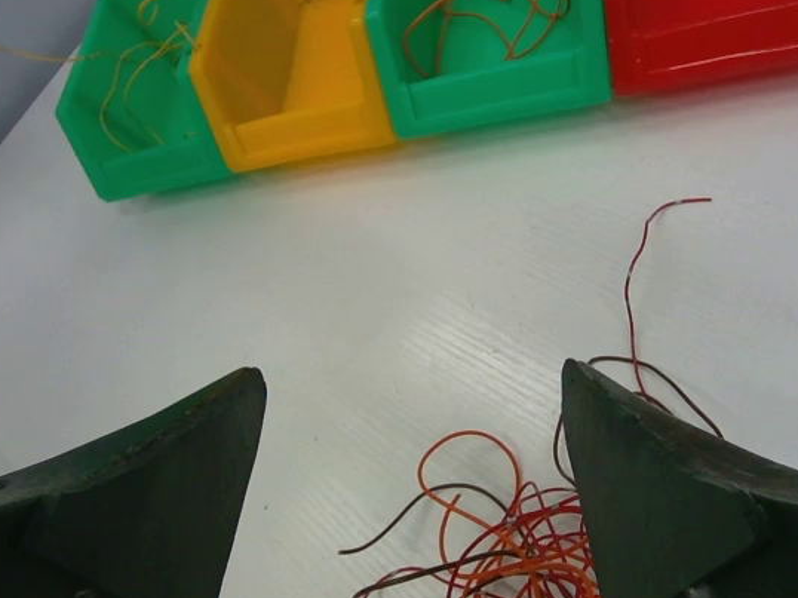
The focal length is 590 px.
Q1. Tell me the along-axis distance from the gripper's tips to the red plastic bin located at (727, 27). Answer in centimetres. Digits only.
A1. 18.7

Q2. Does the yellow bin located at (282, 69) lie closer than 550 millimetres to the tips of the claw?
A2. yep

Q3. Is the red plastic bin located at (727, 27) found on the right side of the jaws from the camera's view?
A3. yep

